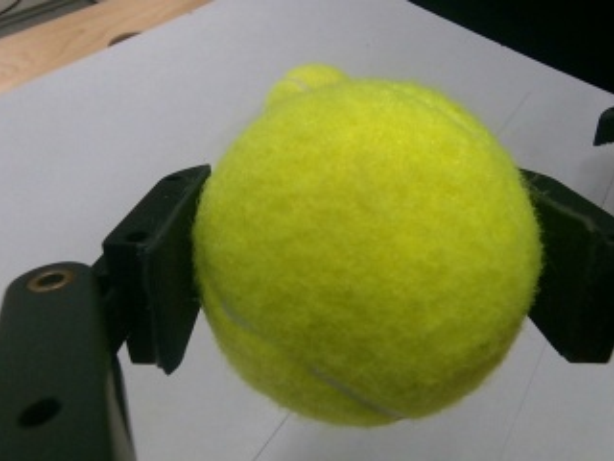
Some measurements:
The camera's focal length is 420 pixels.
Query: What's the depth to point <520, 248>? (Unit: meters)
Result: 0.059 meters
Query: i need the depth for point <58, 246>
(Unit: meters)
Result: 0.237 meters
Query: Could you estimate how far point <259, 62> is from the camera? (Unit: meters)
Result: 0.366 meters
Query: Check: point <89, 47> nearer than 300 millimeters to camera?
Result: nope
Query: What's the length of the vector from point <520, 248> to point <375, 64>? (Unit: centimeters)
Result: 36.3 centimeters
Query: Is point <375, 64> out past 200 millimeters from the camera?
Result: yep
